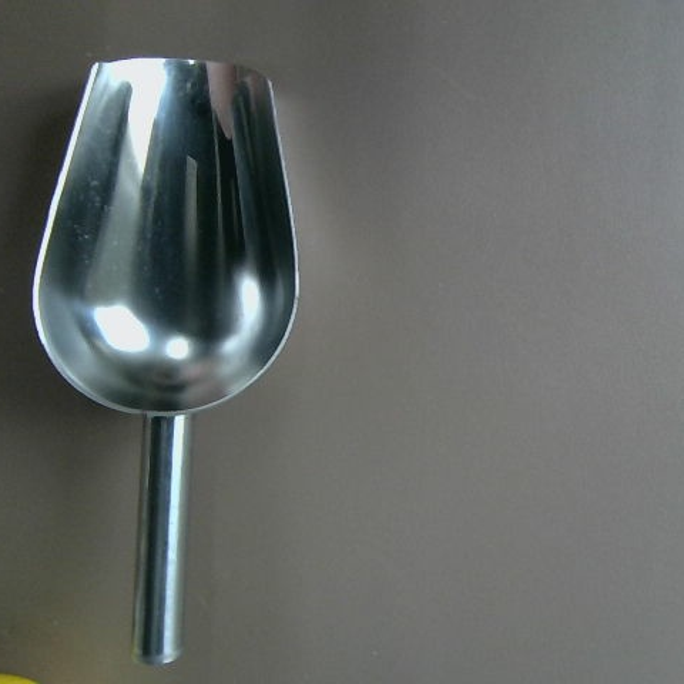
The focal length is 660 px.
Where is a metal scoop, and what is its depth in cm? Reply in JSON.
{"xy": [164, 281], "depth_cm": 27.2}
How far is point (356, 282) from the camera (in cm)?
29.6
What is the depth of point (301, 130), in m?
0.288
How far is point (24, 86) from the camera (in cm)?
27.6
